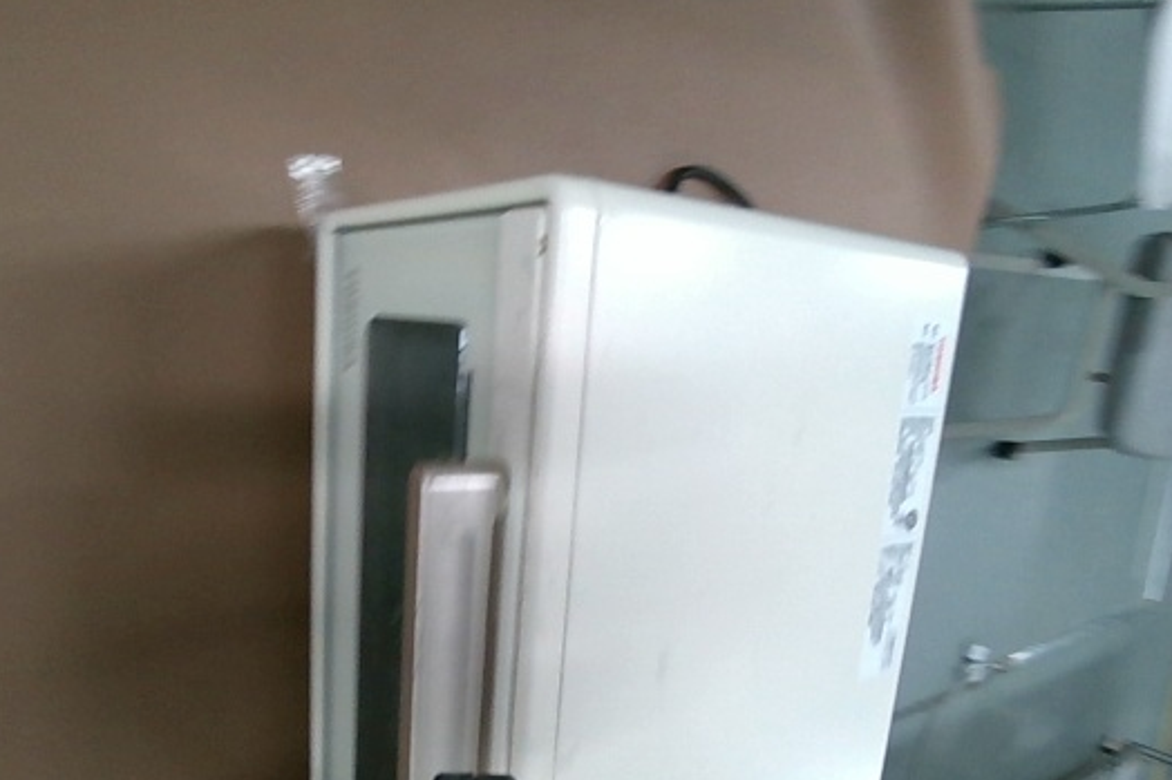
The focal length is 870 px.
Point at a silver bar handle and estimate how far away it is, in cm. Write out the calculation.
Pixel: (450, 647)
Opposite edges: (403, 657), (483, 661)
Size in the image = √((483 - 403)² + (661 - 657)²) = 80 px
Real size ≈ 2.4 cm
Distance = focal length × real size / size in the image = 870 × 2.4 / 80 = 26.1 cm
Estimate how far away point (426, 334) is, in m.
0.299
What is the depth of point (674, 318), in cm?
25.8
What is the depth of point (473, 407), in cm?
27.3
